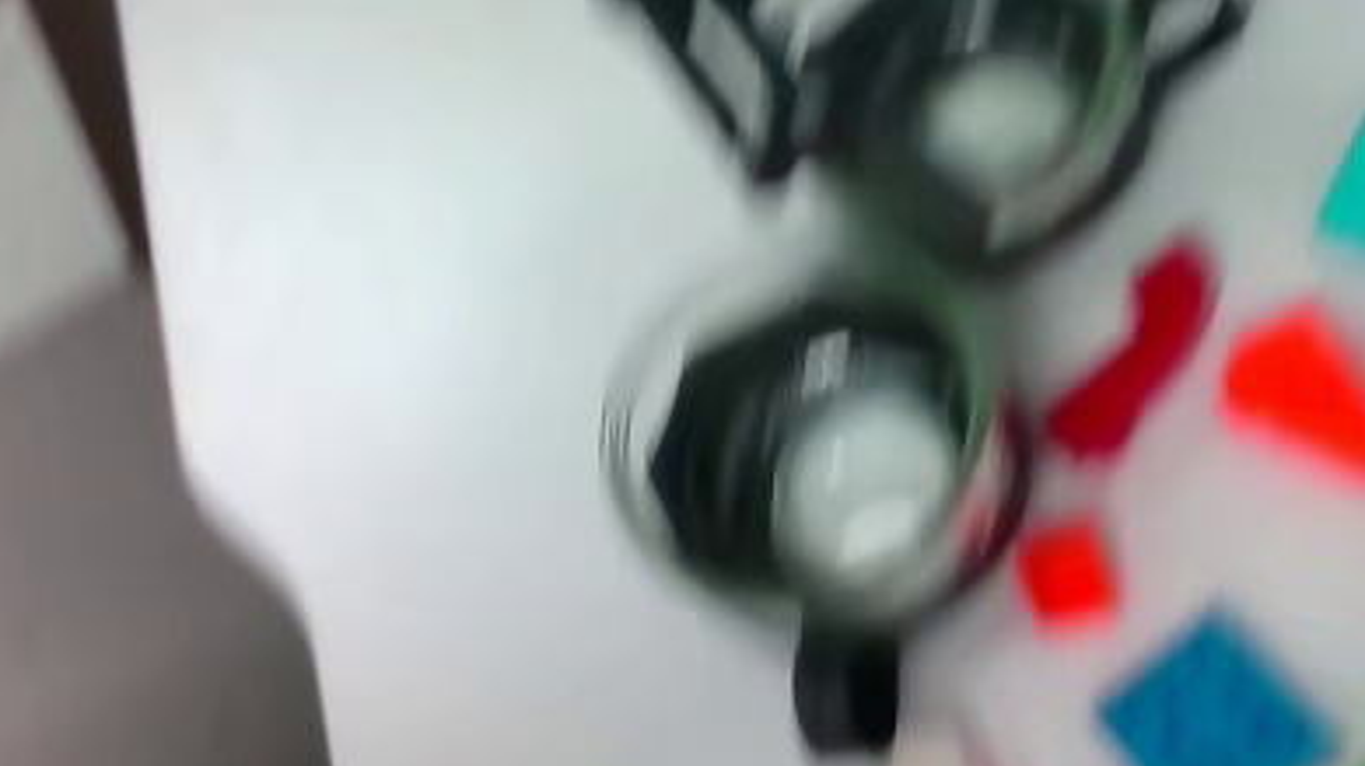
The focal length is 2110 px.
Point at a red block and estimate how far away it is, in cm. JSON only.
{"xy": [1293, 386], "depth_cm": 40.5}
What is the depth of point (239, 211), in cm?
51.8
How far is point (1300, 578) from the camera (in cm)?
39.9
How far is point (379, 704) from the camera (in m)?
0.445
